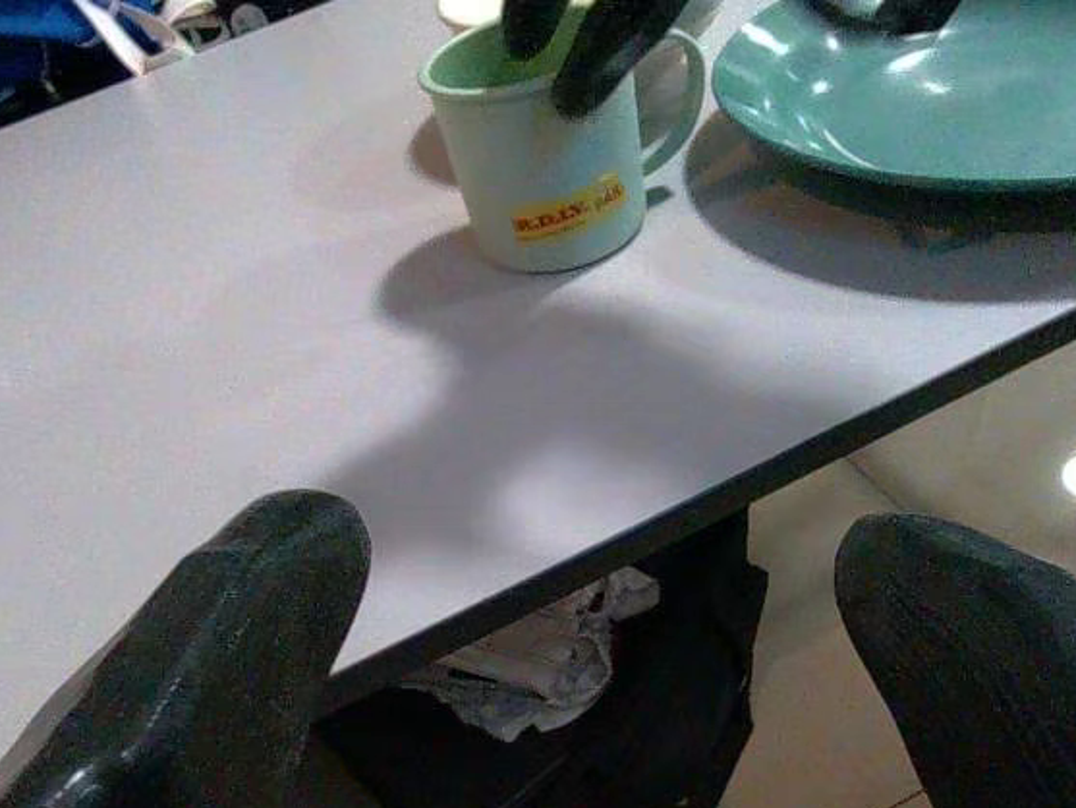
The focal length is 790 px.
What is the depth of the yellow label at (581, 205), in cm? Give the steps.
True size ≈ 4.5 cm
Opposite edges: (516, 232), (623, 189)
Size in pixels = √((623 − 516)² + (232 − 189)²) = 115 px
Depth = focal length × true size / size in pixels = 790 × 4.5 / 115 = 30.9 cm
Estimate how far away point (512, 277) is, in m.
0.316
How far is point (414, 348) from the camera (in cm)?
30.1
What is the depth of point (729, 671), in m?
0.758
